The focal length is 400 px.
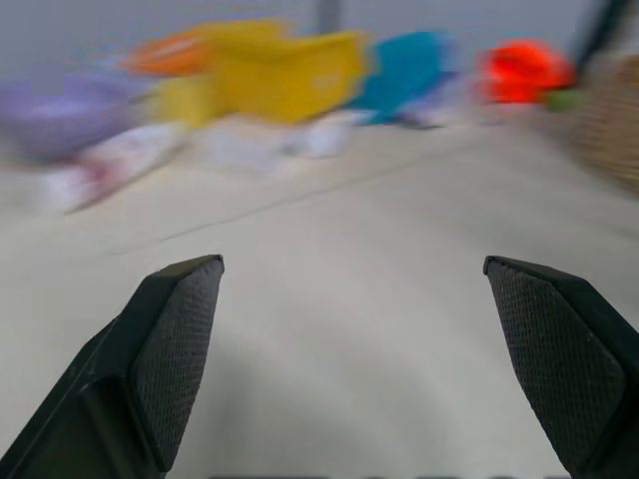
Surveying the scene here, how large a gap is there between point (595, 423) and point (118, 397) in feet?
0.24

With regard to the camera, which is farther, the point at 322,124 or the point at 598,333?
the point at 322,124

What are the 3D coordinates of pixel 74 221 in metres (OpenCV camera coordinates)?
(-0.179, -0.015, 0.287)

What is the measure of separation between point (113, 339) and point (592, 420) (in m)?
0.08

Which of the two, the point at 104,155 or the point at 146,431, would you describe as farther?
the point at 104,155

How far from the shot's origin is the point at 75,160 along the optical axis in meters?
0.30

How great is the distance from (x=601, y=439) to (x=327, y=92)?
16.15 inches

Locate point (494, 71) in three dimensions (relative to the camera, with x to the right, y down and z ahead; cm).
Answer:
(25.9, -24.9, 57.1)

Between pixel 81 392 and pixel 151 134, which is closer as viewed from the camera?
pixel 81 392

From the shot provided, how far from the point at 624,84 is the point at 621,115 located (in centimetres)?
2.7

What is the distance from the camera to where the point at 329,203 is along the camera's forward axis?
1.057ft

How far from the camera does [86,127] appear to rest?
1.070ft

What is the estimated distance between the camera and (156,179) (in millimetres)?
346

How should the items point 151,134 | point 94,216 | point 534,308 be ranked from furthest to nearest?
point 151,134 → point 94,216 → point 534,308

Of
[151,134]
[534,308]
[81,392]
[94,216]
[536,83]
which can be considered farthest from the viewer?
[536,83]

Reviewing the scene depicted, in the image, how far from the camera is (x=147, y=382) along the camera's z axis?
6.1 centimetres

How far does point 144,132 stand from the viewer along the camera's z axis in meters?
0.35

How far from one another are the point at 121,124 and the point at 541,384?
1.239 ft

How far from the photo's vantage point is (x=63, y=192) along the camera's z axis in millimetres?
286

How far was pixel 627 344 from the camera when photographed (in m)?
0.06

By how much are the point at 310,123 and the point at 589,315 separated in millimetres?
375

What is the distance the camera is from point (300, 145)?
1.294 feet

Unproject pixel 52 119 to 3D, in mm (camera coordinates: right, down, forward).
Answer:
(-212, -98, 312)
